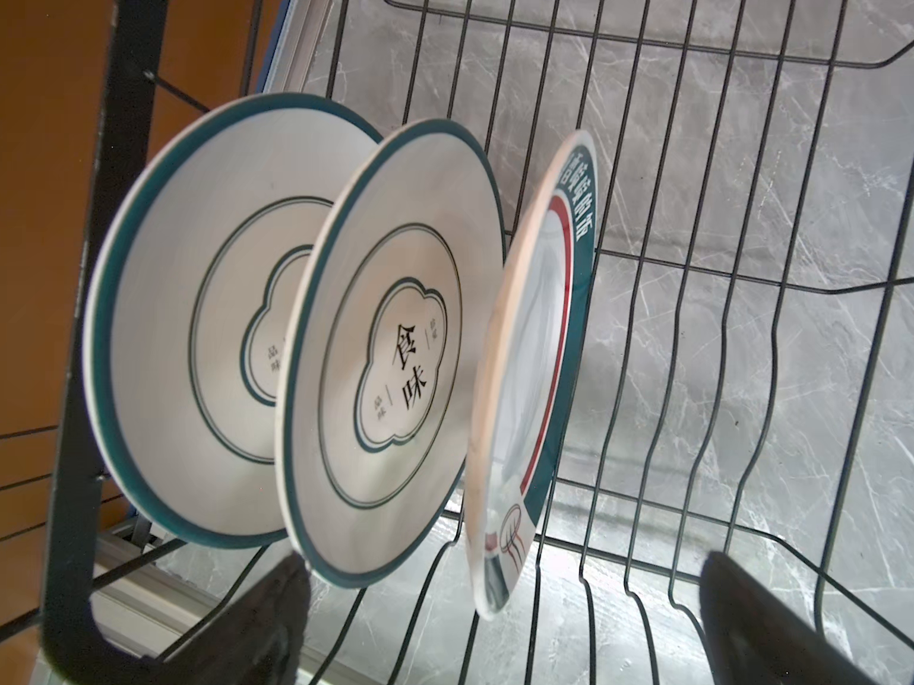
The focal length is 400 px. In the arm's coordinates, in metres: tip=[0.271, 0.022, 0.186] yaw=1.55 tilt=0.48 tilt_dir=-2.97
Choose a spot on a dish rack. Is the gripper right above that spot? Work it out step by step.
Dish rack: at (98, 666)
Spot straight below the gripper: (523, 456)
Error right in the image ≈ -0.142 m
Error up in the image ≈ -0.050 m
Image right, in the arm's axes = (cos(yaw), sin(yaw)) = (cos(1.55), sin(1.55)) = (0.021, 1.000)
Image up, in the arm's axes = (-sin(yaw), cos(yaw)) = (-1.000, 0.021)
Move = error right × image right + error up × image up = -0.142 × (0.021, 1.000) + (-0.050) × (-1.000, 0.021) = (0.047, -0.143) m
Goal = tip + move = (0.271, 0.022) + (0.047, -0.143) = (0.318, -0.121) m
Distance to move = √(0.047² + (-0.143)²) = 0.151 m
Lined up (within 0.02 m)? 0.151 ≥ 0.02, so no
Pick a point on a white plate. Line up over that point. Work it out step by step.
White plate: at (221, 216)
Spot straight below the gripper: (523, 456)
Error right in the image ≈ -0.101 m
Error up in the image ≈ 0.094 m
Image right, in the arm's axes = (cos(yaw), sin(yaw)) = (cos(1.55), sin(1.55)) = (0.021, 1.000)
Image up, in the arm's axes = (-sin(yaw), cos(yaw)) = (-1.000, 0.021)
Move = error right × image right + error up × image up = -0.101 × (0.021, 1.000) + 0.094 × (-1.000, 0.021) = (-0.096, -0.099) m
Goal = tip + move = (0.271, 0.022) + (-0.096, -0.099) = (0.175, -0.077) m
Distance to move = √((-0.096)² + (-0.099)²) = 0.138 m
Lined up to begin with (within 0.02 m)? 0.138 ≥ 0.02, so no
